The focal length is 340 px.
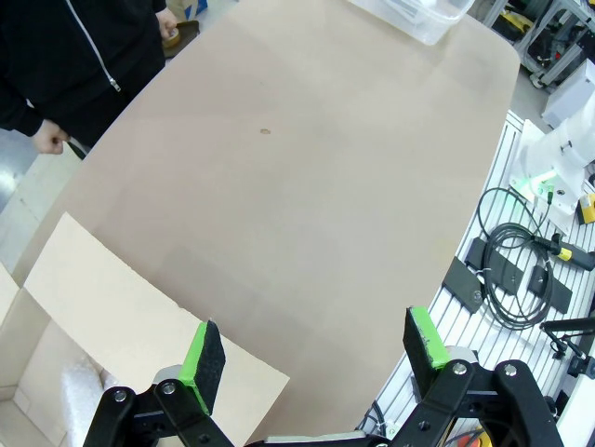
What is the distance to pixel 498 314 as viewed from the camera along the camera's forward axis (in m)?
0.589

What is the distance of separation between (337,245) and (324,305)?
88 mm

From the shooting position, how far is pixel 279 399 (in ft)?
1.387

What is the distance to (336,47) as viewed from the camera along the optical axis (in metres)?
0.572

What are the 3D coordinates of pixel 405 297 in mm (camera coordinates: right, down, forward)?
(161, 104, 468)

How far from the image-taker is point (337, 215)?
492 millimetres

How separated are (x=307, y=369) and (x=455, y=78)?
1.946 ft

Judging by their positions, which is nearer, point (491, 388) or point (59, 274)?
point (491, 388)

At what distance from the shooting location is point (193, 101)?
0.526 m

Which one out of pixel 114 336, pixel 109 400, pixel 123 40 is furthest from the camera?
pixel 123 40

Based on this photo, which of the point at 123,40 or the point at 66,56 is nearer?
the point at 66,56

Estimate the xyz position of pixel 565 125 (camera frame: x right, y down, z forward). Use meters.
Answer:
(0.596, -0.223, 0.547)

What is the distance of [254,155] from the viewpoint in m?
0.507

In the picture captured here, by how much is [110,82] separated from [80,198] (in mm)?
254

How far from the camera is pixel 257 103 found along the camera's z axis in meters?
0.531

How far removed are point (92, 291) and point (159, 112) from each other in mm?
324

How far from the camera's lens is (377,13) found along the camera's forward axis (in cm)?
59.4

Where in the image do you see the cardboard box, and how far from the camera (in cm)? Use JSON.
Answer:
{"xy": [122, 307], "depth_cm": 33.7}
